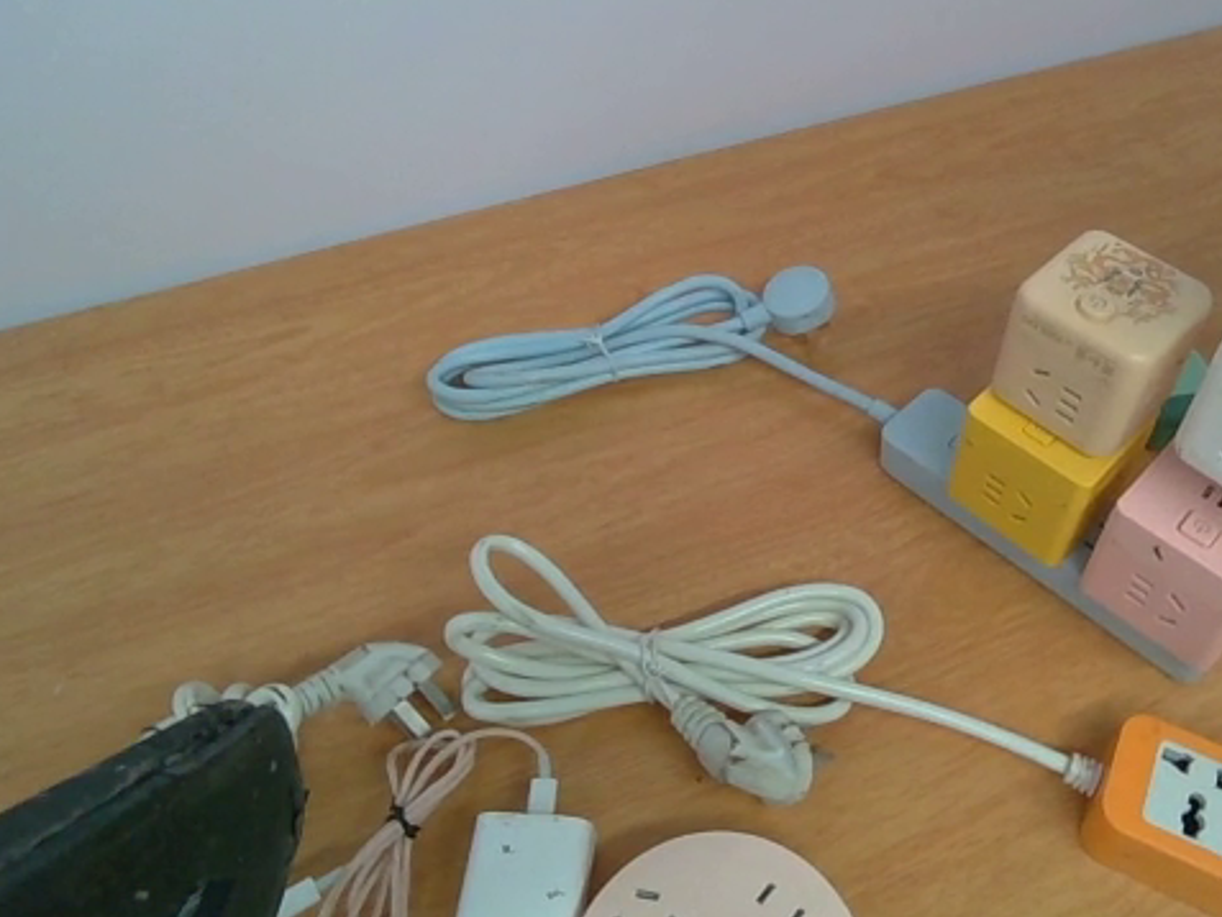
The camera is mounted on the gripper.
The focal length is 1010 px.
In standard pixel coordinates, does the beige cube @ 1105,324 have a larger x-coordinate than the plug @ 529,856? -> yes
If the robot turned its wrist camera as little as possible so that the beige cube @ 1105,324 ended up dead centre, would it turn right or left? -> right
Putting the plug into the spot the yellow cube @ 1018,477 currently occupies means moving it which way in the image, left or right? -> right
